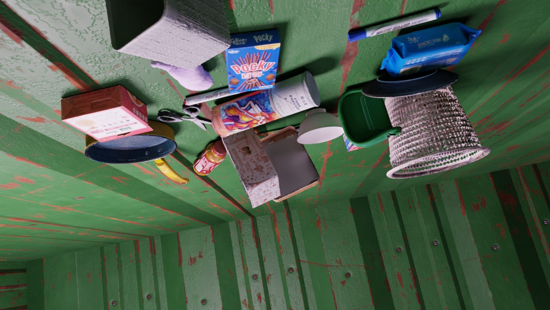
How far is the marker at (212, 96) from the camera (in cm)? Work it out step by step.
Edges: (184, 104), (240, 92)
True size across the view ≈ 11.0 cm
Size in pixels = √((240 - 184)² + (104 - 92)²) = 57 px
Focal length ≈ 390 px
Distance from the camera = focal length × true size / size in pixels = 390 × 11.0 / 57 = 75.3 cm
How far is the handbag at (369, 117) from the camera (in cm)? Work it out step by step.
Edges: (347, 90), (379, 142)
True size across the view ≈ 13.6 cm
Size in pixels = √((379 - 347)² + (142 - 90)²) = 61 px
Distance from the camera = focal length × true size / size in pixels = 390 × 13.6 / 61 = 87.0 cm
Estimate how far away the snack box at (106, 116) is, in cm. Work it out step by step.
Edges: (66, 123), (145, 105)
True size across the view ≈ 15.1 cm
Size in pixels = √((145 - 66)² + (123 - 105)²) = 81 px
Distance from the camera = focal length × true size / size in pixels = 390 × 15.1 / 81 = 72.7 cm
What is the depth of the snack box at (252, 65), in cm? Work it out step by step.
Edges: (252, 31), (252, 90)
True size across the view ≈ 9.9 cm
Size in pixels = 90 - 31 = 59 px
Distance from the camera = focal length × true size / size in pixels = 390 × 9.9 / 59 = 65.4 cm
